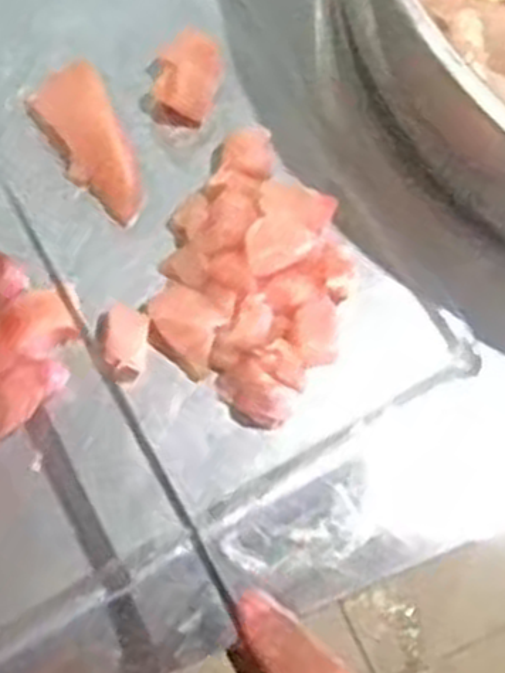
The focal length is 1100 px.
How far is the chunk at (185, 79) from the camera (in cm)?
46.9
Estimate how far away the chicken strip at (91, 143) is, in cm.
45.6
